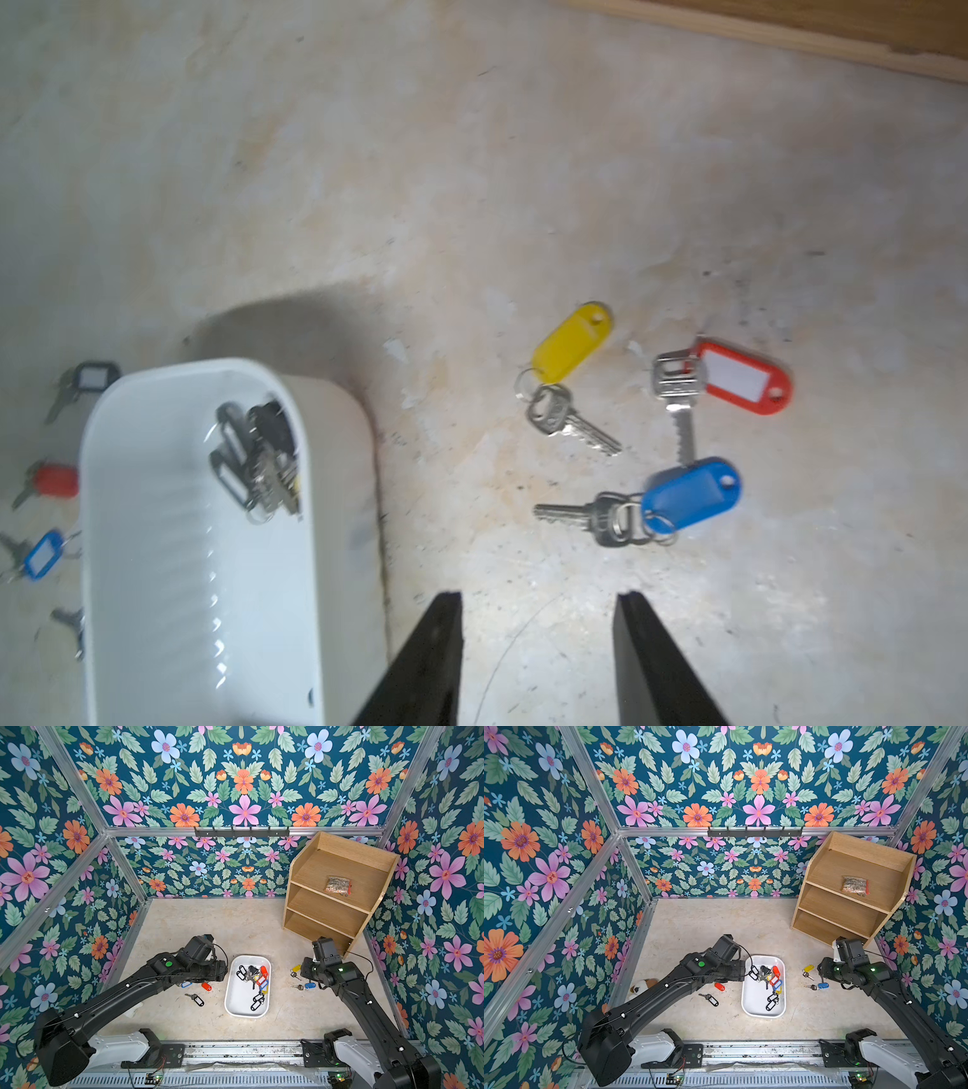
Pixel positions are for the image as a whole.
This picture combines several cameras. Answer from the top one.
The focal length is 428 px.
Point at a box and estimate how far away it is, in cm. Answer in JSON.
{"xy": [162, 563], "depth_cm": 26.2}
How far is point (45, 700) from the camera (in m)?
0.362
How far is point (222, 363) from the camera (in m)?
0.216
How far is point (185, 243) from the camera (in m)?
0.318
